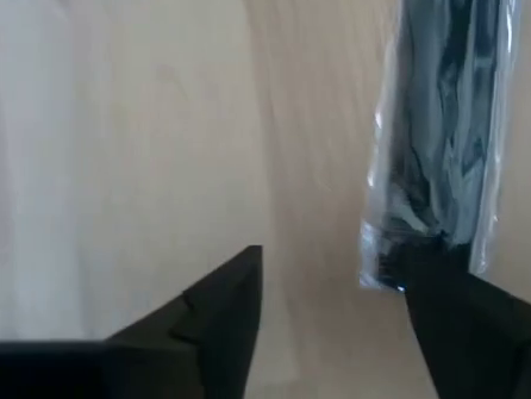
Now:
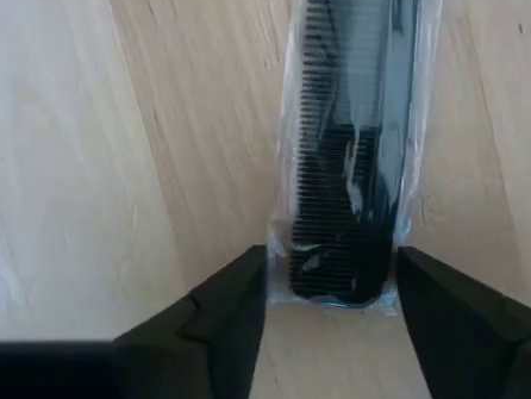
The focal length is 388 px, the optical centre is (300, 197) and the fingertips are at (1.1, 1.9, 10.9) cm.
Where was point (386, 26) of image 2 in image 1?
[468, 48]
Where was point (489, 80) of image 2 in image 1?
out of view
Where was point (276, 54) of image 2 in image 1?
[377, 53]
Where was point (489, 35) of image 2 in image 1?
out of view
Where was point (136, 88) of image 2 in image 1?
[260, 79]
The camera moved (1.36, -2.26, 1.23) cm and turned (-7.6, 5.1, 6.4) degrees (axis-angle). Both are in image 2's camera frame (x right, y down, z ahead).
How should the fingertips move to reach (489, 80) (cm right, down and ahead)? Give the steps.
Match in image 1: out of view, so can't triangulate
Depth by eye ≈ 10.0 cm
Right of the camera = (x − centre x) × depth ÷ focal length = (489 − 300) × 10.0 ÷ 388 = 4.9 cm
Down from the camera = (y − centre y) × depth ÷ focal length = (80 − 197) × 10.0 ÷ 388 = -3.0 cm
From the fingertips = (right, down, depth) − fingertips = (4.9, -3.0, 10.0) − (1.1, 1.9, 10.9) = (3.8, -4.9, -0.9) cm
Between the fingers? no
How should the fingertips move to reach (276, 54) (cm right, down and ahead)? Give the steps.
Match in image 1: (377, 53)
Lens distortion: small
Corrected for the turn = (377, 53) rotated by (7.6, -5.1, -6.4) degrees = (325, -13)
Shift in y = -13 − 54 = -67 px
Pixels from centre = -13 − 197 = -210 px
Depth = (focal length × move down − pixels from centre × move ahead) ÷ shift = (388 × (-2.26) − (-210) × 1.23) ÷ (-67) = (-876.88 − (-258.3)) ÷ (-67) = -618.58 ÷ (-67) = 9.2 cm
Right of the camera = (x − centre x) × depth ÷ focal length = (276 − 300) × 9.2 ÷ 388 = -0.6 cm
Down from the camera = (y − centre y) × depth ÷ focal length = (54 − 197) × 9.2 ÷ 388 = -3.4 cm
From the fingertips = (right, down, depth) − fingertips = (-0.6, -3.4, 9.2) − (1.1, 1.9, 10.9) = (-1.7, -5.3, -1.7) cm
Between the fingers? no
